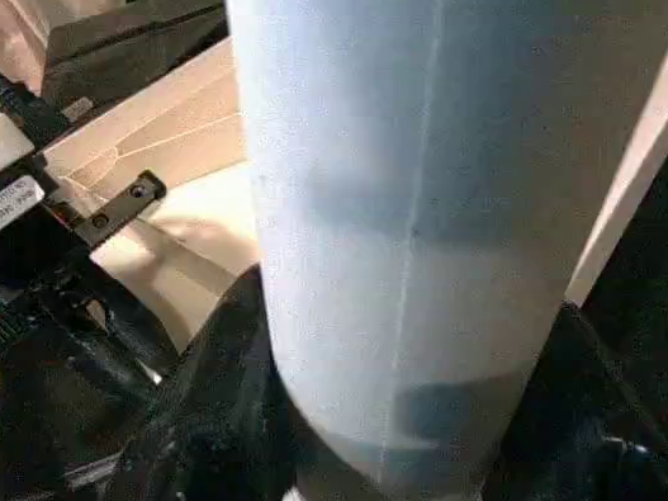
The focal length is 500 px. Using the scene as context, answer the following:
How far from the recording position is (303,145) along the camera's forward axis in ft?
0.160

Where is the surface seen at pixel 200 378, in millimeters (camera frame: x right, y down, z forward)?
(-18, 18, 70)

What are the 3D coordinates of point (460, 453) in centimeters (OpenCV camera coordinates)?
(1.9, 3.0, 7.3)

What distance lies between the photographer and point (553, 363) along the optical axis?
0.073 m

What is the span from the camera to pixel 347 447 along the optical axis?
7.3 cm

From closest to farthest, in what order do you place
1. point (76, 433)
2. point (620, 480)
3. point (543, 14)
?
point (543, 14)
point (620, 480)
point (76, 433)

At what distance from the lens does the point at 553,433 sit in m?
0.070

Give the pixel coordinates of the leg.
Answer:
(450, 188)

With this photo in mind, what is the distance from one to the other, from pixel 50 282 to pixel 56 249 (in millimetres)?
13

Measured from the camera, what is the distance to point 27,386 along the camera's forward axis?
0.737 feet

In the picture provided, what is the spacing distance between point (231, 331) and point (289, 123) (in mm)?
40

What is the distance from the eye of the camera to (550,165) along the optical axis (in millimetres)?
46

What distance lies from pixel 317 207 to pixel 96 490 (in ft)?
0.594

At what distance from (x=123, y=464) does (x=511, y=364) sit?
1.96 inches

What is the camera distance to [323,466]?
0.257 feet

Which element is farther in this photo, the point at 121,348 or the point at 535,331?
the point at 121,348

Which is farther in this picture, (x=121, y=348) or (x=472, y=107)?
(x=121, y=348)

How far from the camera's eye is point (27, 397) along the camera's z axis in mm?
220
